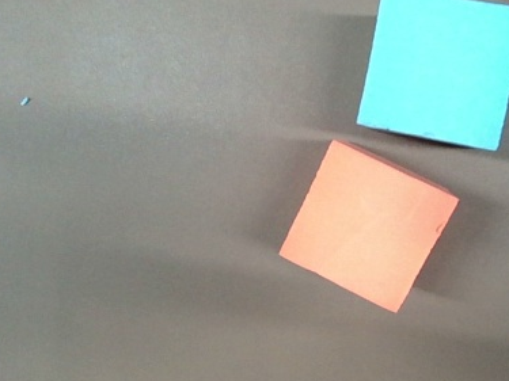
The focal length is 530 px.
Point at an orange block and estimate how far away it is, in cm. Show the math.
Position in the image: (369, 223)
Edges: (307, 195), (426, 254)
Span in pixels = sqrt((426 - 307)**2 + (254 - 195)**2) = 133 px
Physical span ~ 6.0 cm
Distance from the camera = focal length * physical span / span in pixels = 530 * 6.0 / 133 = 23.9 cm
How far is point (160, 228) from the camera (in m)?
0.318
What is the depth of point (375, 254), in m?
0.241
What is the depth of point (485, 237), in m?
0.291
